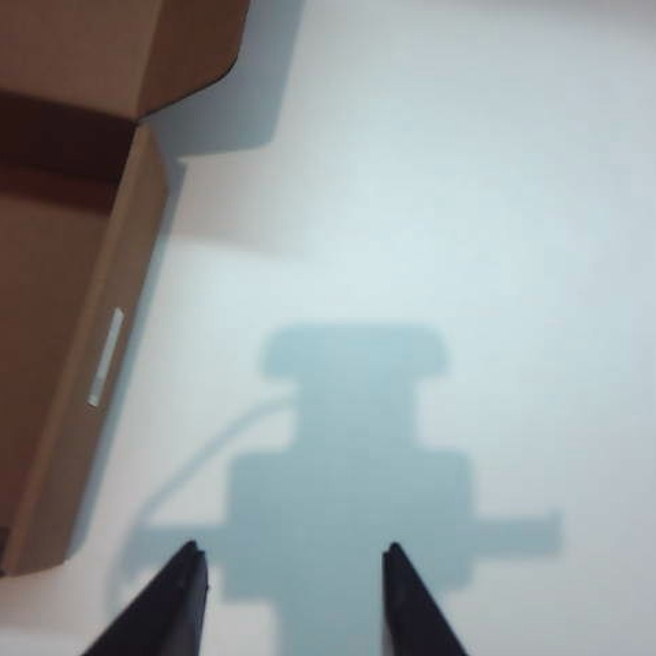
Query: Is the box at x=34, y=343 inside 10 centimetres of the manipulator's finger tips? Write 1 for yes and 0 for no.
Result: 0
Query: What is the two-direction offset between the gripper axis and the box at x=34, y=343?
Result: left 14.9 centimetres, then down 8.2 centimetres
